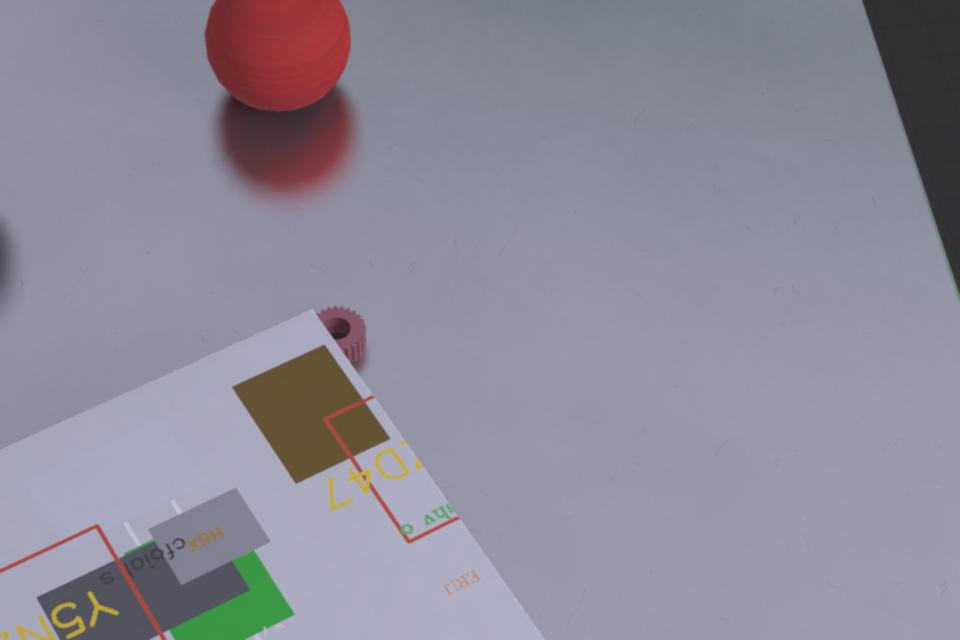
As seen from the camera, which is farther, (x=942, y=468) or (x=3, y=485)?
(x=942, y=468)

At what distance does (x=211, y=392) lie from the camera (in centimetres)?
90.5

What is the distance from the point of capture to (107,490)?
87.7 cm

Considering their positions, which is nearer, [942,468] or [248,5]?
[942,468]

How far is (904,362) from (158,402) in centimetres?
31.2

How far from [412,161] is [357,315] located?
3.87 inches

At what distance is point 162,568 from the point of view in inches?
33.72

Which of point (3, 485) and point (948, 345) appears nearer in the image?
point (3, 485)

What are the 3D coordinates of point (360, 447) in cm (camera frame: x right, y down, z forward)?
(-4.5, 4.8, 89.0)

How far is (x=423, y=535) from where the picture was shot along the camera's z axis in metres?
0.87

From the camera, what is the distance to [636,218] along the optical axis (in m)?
1.04

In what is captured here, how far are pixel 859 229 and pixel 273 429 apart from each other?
0.29 metres

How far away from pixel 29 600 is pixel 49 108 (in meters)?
0.30

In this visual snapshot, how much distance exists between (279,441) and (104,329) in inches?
5.49

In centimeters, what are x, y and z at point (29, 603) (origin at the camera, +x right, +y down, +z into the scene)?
(-16.1, 10.1, 84.7)

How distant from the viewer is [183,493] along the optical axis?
87.7 centimetres

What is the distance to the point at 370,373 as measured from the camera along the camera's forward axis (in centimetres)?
98.3

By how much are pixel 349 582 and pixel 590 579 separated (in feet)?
0.37

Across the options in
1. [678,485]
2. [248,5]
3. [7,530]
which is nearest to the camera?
[7,530]

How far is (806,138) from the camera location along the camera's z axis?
3.501 feet

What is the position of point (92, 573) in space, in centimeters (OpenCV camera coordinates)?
(-13.9, 9.1, 85.5)

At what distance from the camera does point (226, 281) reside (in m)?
1.01

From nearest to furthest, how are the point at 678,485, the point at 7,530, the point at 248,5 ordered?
1. the point at 7,530
2. the point at 678,485
3. the point at 248,5
